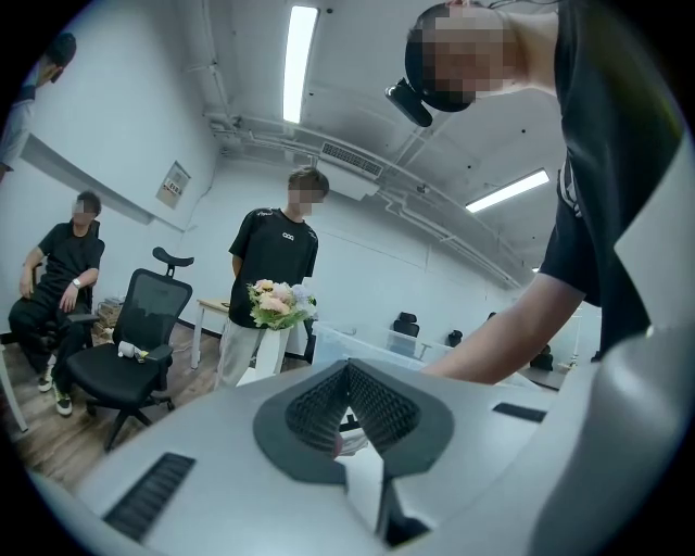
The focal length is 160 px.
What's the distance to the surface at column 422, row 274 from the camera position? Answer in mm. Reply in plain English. The surface at column 422, row 274 sits 3279 millimetres from the camera.
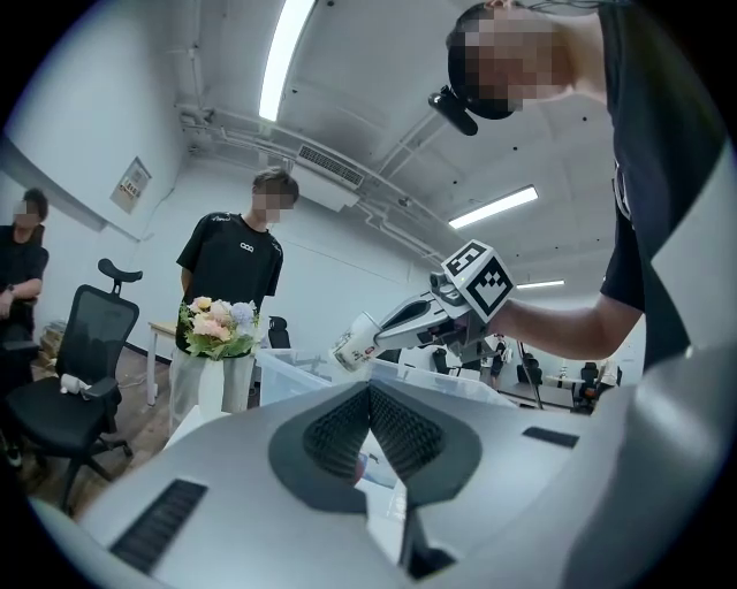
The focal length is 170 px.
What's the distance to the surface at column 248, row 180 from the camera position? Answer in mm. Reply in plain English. The surface at column 248, row 180 sits 2074 millimetres from the camera.
